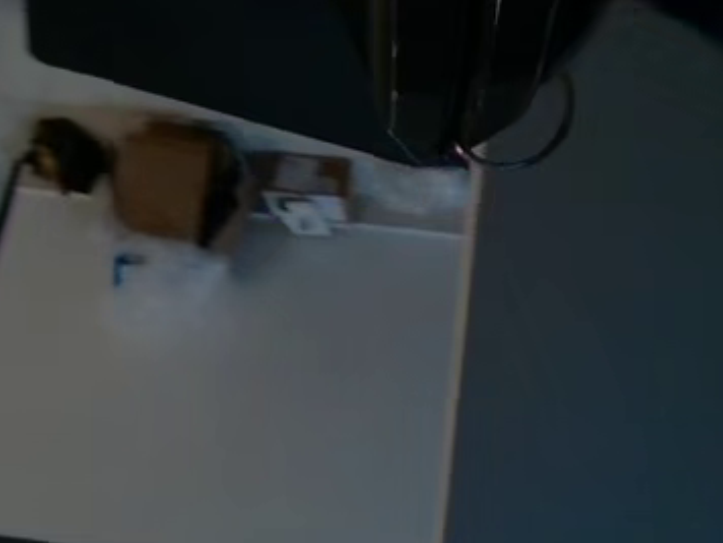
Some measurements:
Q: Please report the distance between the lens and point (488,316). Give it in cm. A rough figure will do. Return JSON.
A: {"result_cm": 31}
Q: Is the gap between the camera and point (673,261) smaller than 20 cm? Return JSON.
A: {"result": false}
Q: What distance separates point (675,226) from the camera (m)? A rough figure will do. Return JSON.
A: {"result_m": 0.32}
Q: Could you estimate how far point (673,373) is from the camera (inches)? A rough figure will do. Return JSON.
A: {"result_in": 12}
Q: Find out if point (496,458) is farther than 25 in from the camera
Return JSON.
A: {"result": false}
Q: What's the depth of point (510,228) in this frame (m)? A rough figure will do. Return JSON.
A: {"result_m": 0.32}
